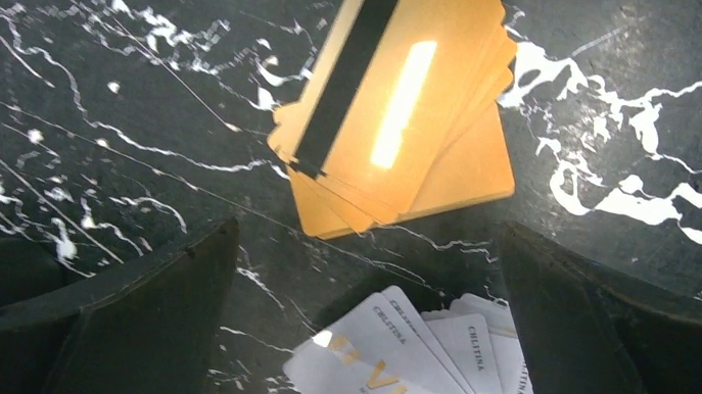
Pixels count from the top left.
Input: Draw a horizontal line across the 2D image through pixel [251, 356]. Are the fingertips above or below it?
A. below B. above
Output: B.
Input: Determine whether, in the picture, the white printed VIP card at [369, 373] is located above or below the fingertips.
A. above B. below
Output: B.
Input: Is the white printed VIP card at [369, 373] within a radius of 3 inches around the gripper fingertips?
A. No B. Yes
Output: B.
